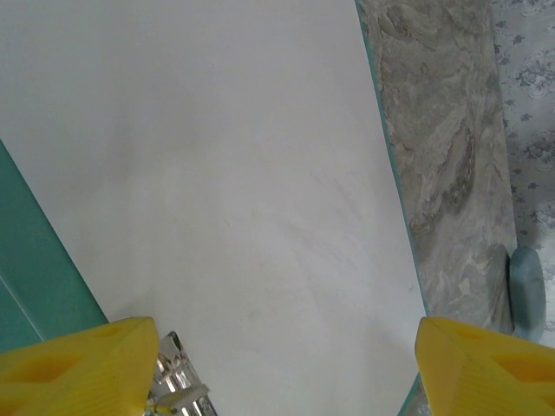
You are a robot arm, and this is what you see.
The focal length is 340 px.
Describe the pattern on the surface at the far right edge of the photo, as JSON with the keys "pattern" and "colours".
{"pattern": "floral", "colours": ["pale grey", "blue-grey"]}
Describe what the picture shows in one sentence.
Two yellow gripper fingers frame a plain white surface with a shiny metal object at the bottom, a teal surface on the left, and a grey-brown marbled strip, a rounded blue-grey object and a floral-patterned area on the right.
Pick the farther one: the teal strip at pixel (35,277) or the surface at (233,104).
the surface at (233,104)
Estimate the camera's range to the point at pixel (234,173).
6.2 in
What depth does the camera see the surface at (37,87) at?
4.1 in
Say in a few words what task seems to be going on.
Possibly reaching for the shiny metal object
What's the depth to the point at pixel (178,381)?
5.1 in
